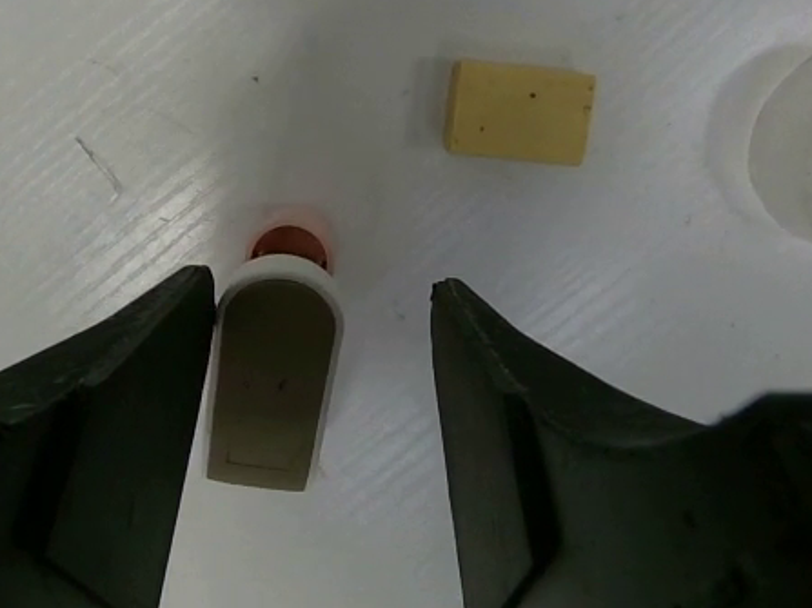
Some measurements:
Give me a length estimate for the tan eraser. Estimated 3.4 centimetres.
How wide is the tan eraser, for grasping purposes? It measures about 2.2 centimetres.
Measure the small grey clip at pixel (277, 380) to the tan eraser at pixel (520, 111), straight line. The distance is about 8.3 centimetres.
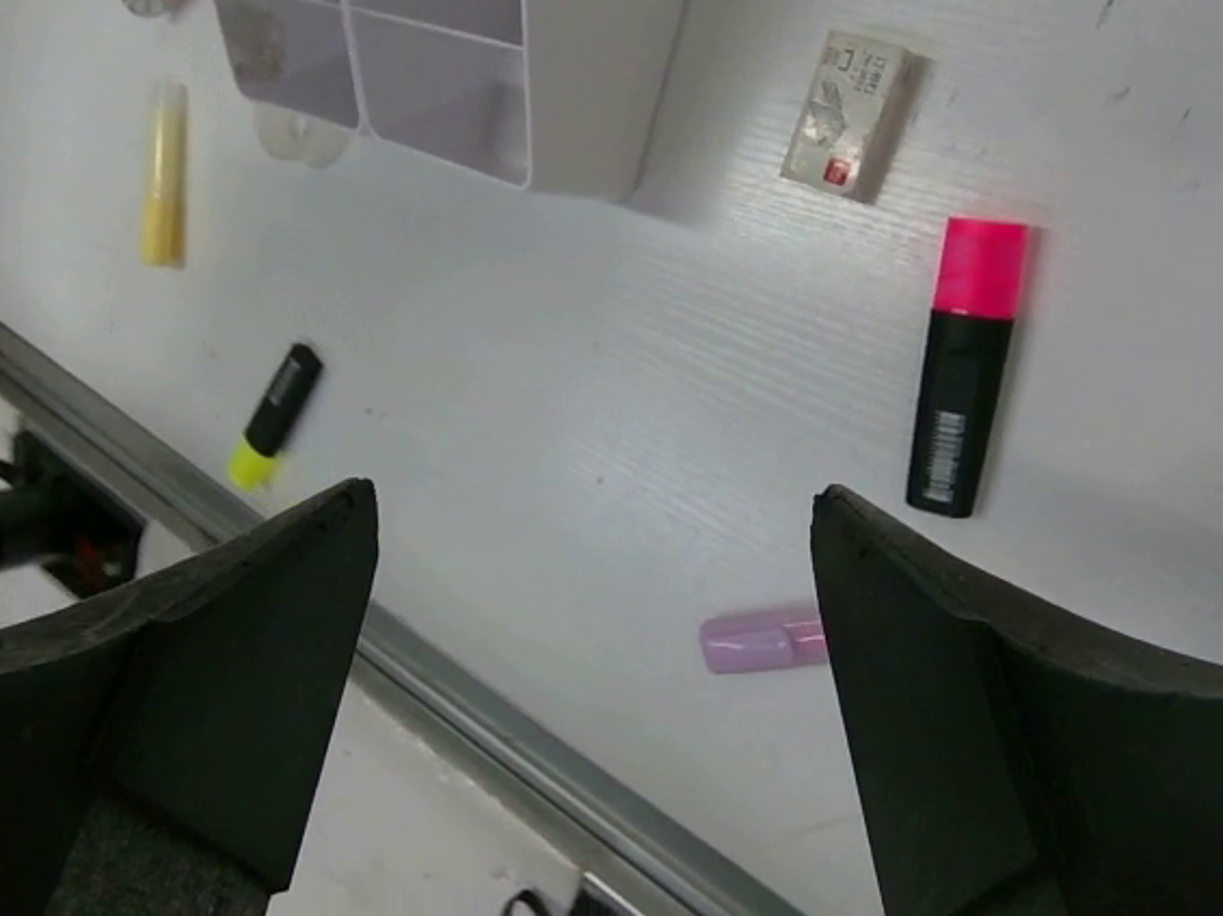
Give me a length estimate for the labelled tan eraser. Estimated 5.5 centimetres.
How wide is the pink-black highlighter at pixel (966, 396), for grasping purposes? It measures about 2.6 centimetres.
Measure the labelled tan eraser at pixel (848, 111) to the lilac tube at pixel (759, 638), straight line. The distance is about 21.1 centimetres.
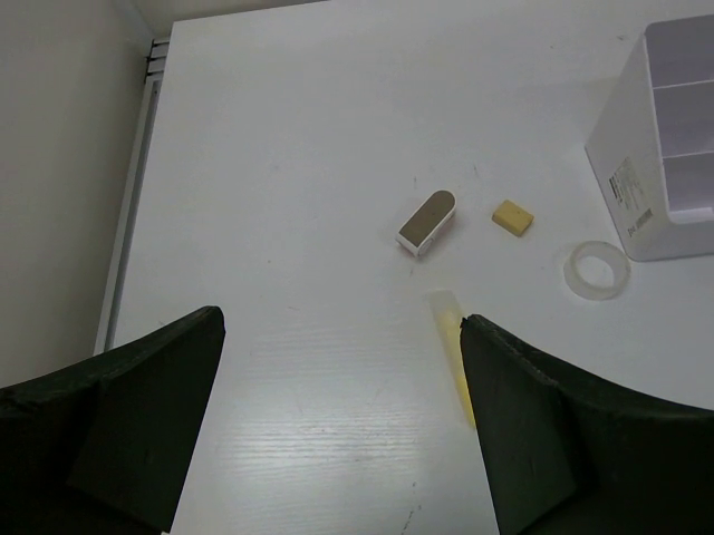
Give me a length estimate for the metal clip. Estimated 6.5 centimetres.
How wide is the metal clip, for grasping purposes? It measures about 2.7 centimetres.
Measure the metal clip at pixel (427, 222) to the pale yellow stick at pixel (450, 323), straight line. The distance is about 9.3 centimetres.
